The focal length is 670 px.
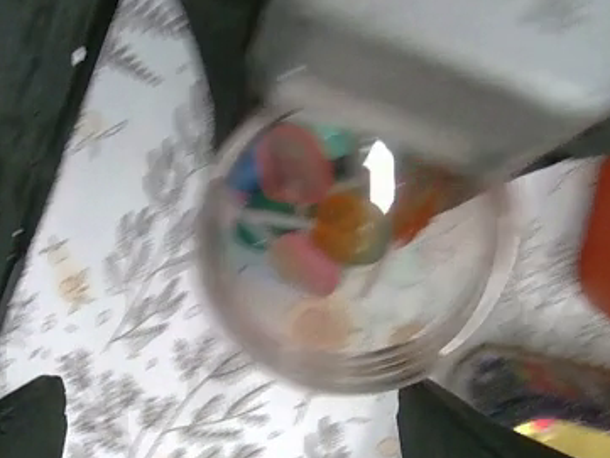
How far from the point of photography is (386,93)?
8.5cm

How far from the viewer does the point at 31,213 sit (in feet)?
0.825

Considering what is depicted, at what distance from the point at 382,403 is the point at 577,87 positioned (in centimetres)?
21.5

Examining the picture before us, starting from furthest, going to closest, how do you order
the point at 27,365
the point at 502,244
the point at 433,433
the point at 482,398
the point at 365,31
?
the point at 27,365 > the point at 482,398 > the point at 502,244 > the point at 433,433 > the point at 365,31

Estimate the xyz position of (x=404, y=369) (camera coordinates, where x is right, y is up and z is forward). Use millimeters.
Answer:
(22, -31, 148)

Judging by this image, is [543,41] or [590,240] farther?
[590,240]

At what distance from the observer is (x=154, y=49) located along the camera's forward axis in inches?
9.38

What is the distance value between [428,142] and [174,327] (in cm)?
18.9

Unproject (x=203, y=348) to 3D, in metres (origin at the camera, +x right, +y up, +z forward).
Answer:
(-0.041, -0.049, 0.264)

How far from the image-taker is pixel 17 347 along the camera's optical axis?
0.854 ft

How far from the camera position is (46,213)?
0.815 ft

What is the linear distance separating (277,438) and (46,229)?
5.04 inches

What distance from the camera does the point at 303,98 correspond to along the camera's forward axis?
0.297 feet

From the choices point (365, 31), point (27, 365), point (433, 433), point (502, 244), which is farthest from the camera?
point (27, 365)

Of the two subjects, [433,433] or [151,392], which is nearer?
[433,433]

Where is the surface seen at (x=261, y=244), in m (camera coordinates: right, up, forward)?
(-0.013, -0.005, 0.189)

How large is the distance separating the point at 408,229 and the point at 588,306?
12.2 cm

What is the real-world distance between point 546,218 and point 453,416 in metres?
0.163

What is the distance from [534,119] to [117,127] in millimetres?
189

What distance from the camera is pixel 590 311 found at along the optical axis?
0.268m

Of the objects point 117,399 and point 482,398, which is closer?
point 482,398

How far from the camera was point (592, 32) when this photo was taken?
0.076 metres

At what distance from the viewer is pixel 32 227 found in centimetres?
25.2
